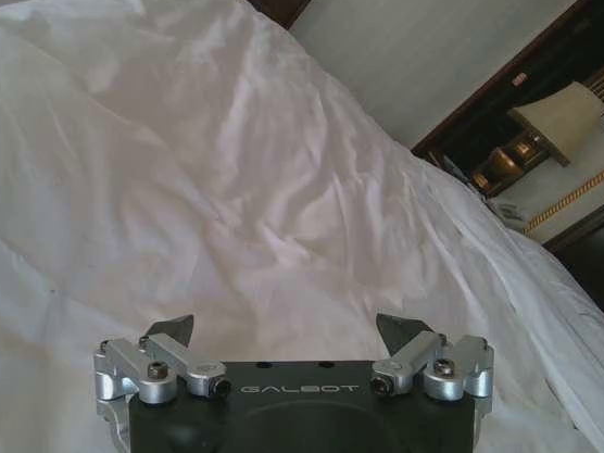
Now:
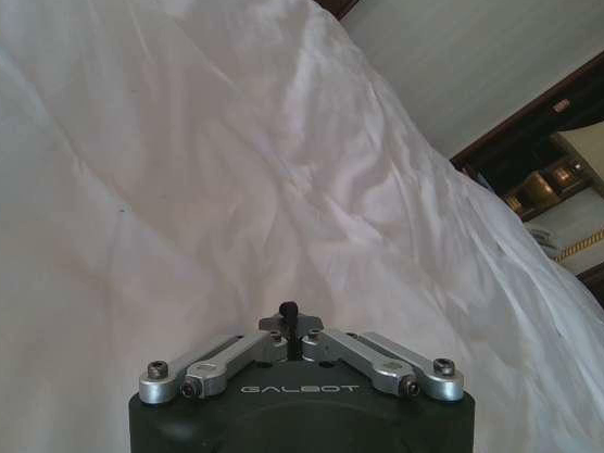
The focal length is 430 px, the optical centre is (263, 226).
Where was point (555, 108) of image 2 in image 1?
[513, 82]
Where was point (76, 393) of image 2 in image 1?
[20, 440]
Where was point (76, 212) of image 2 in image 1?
[13, 300]
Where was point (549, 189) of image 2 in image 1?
[511, 163]
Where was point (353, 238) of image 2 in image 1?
[282, 260]
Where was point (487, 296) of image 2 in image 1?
[429, 286]
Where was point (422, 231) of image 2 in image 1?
[360, 237]
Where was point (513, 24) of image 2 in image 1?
[463, 5]
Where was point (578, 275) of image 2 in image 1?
[545, 243]
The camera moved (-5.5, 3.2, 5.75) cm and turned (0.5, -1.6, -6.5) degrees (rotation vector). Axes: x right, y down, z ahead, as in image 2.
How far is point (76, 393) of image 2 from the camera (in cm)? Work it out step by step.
In image 1: (20, 440)
Lens distortion: small
Corrected for the turn = (20, 440) rotated by (-0.5, 1.6, 6.5) degrees = (12, 413)
Shift in x = 12 - 76 = -64 px
Pixels from centre = 12 - 263 = -251 px
Depth = (focal length * move right - pixels from centre * move ahead) / shift = (430 * (-5.5) - (-251) * 5.75) / (-64) = (-2365 - (-1443.25)) / (-64) = -921.75 / (-64) = 14.4 cm
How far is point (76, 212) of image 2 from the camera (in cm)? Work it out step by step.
In image 1: (13, 300)
Lens distortion: small
Corrected for the turn = (13, 300) rotated by (-0.5, 1.6, 6.5) degrees = (22, 275)
Shift in y = 275 - 212 = 63 px
Pixels from centre = 275 - 226 = 49 px
Depth = (focal length * move down - pixels from centre * move ahead) / shift = (430 * 3.2 - 49 * 5.75) / 63 = (1376 - 281.75) / 63 = 1094.25 / 63 = 17.4 cm
